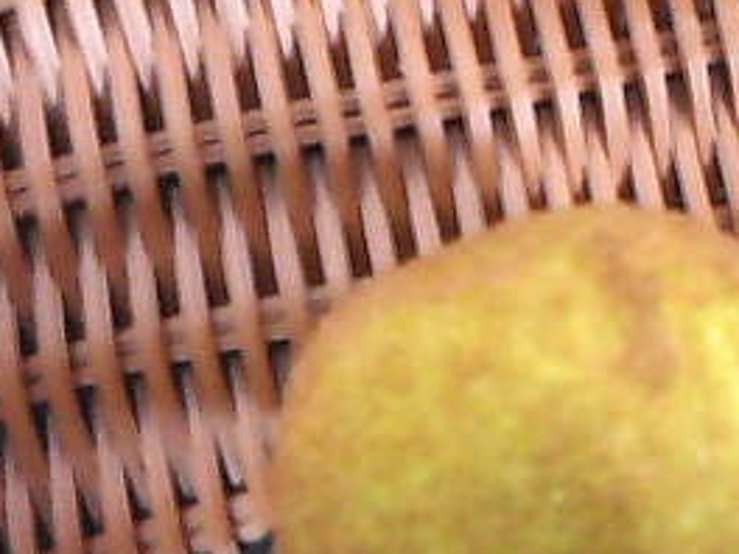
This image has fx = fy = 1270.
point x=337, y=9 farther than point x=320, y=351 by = 38 millimetres.
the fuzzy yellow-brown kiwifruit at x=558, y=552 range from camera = 97 millimetres.
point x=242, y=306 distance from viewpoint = 150 millimetres.
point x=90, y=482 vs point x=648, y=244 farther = Point x=90, y=482.
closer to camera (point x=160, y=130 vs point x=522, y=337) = Point x=522, y=337.
